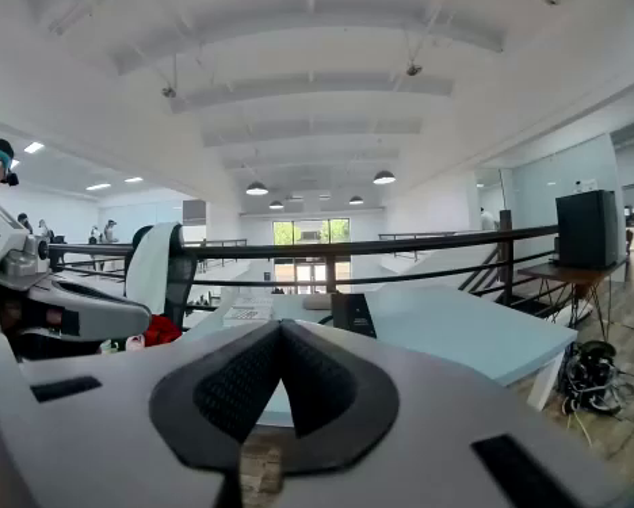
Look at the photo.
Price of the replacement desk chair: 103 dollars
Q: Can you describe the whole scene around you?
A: I'm in a bright, white-walled indoor space with a high ceiling and hanging lamps. In front of me is a pale blue-green table beside a dark railing, with a chair that has a light cloth draped over it on the left. Some people are visible in the background on the left, and a dark box-shaped object stands on a small wooden table on the right.
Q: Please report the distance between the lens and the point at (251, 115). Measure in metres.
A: 3.6
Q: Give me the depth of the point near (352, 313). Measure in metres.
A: 0.7
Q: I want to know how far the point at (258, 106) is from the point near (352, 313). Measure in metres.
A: 4.3
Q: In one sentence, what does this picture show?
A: It shows a view past a gripper toward a pale table and a dark railing in a large, bright white room.
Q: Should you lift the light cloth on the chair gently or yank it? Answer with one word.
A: Gently
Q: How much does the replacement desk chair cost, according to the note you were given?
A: 103 dollars
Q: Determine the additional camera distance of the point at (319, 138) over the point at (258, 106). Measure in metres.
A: 1.3
